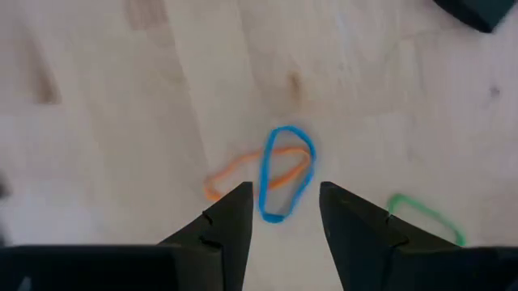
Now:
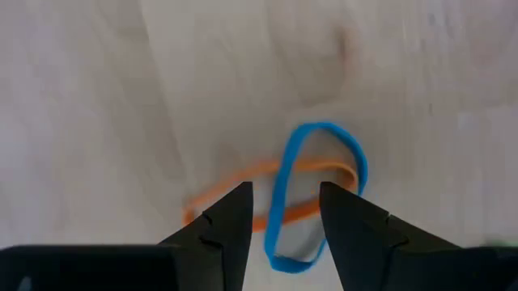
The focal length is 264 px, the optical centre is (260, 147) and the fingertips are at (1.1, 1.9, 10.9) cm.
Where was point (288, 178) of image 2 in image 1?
[269, 160]
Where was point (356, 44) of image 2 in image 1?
[302, 81]
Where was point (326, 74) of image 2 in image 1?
[287, 98]
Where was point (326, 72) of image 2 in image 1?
[287, 97]
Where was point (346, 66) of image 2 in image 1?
[299, 94]
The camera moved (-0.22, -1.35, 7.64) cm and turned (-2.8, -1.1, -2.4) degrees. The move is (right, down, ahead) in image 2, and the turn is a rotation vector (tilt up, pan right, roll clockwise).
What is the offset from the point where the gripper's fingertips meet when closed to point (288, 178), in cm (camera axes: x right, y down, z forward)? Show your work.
Same point in image 1: (269, 160)
Lens distortion: small
Without the rotation = (269, 160) rotated by (2.8, 1.1, 2.4) degrees = (274, 148)
Shift in y = 148 - 178 = -30 px
Pixels from centre = 148 - 147 = 1 px
Depth = (focal length · move down - pixels from centre · move ahead) / shift = (264 · (-1.35) - 1 · 7.64) / (-30) = (-356.4 - 7.64) / (-30) = -364.04 / (-30) = 12.1 cm
Right of the camera = (x - centre x) · depth / focal length = (288 - 260) · 12.1 / 264 = 1.3 cm
Down from the camera = (y - centre y) · depth / focal length = (178 - 147) · 12.1 / 264 = 1.4 cm
From the fingertips = (right, down, depth) - fingertips = (1.3, 1.4, 12.1) - (1.1, 1.9, 10.9) = (0.2, -0.5, 1.2) cm
Between the fingers? maybe
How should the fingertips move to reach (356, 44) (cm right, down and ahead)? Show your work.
Same point in image 1: (302, 81)
Lens distortion: small
Without the rotation = (302, 81) rotated by (2.8, 1.1, 2.4) degrees = (311, 69)
Shift in x = 311 - 356 = -45 px
Pixels from centre = 311 - 260 = 51 px
Depth = (focal length · move right - pixels from centre · move ahead) / shift = (264 · (-0.22) - 51 · 7.64) / (-45) = (-58.08 - 389.64) / (-45) = -447.72 / (-45) = 9.9 cm
Right of the camera = (x - centre x) · depth / focal length = (356 - 260) · 9.9 / 264 = 3.6 cm
Down from the camera = (y - centre y) · depth / focal length = (44 - 147) · 9.9 / 264 = -3.9 cm
From the fingertips = (right, down, depth) - fingertips = (3.6, -3.9, 9.9) - (1.1, 1.9, 10.9) = (2.5, -5.8, -1.0) cm
Between the fingers? no
